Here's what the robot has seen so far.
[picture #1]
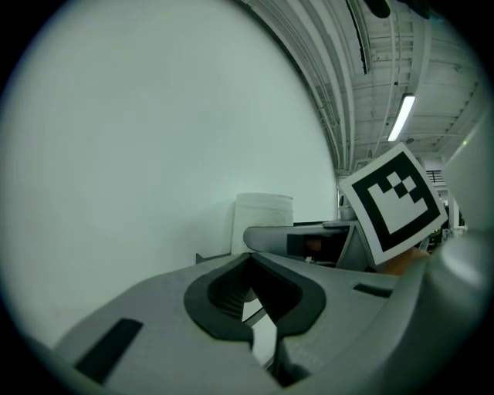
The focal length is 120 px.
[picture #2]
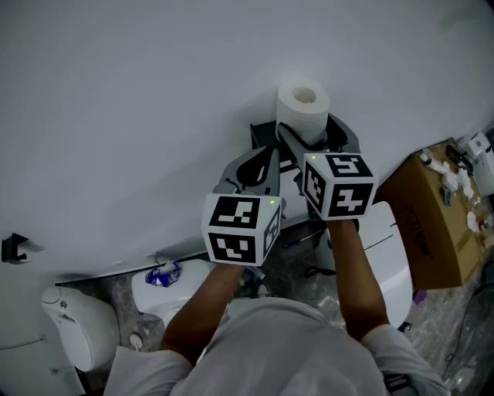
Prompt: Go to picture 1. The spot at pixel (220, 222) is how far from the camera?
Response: 17.8 cm

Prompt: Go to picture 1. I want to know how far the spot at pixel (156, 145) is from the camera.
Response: 10.9 cm

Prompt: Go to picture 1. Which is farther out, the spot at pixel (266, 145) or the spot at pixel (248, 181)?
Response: the spot at pixel (266, 145)

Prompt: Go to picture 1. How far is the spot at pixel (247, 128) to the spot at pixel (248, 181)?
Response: 11.6 cm

